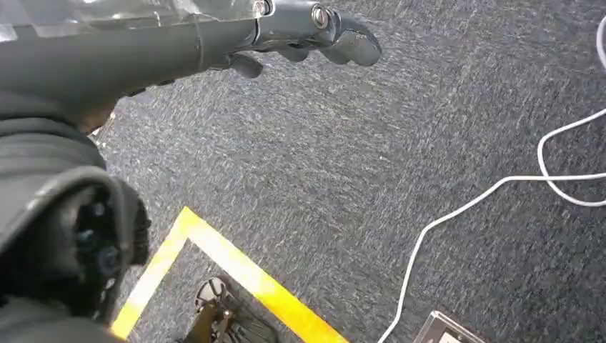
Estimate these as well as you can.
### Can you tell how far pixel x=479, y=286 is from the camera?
Approximately 66.8 centimetres

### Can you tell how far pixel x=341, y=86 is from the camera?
Approximately 84.1 centimetres

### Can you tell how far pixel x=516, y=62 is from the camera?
Approximately 72.7 centimetres

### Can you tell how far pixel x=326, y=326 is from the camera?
Approximately 75.2 centimetres

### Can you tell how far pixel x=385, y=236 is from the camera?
Approximately 74.0 centimetres

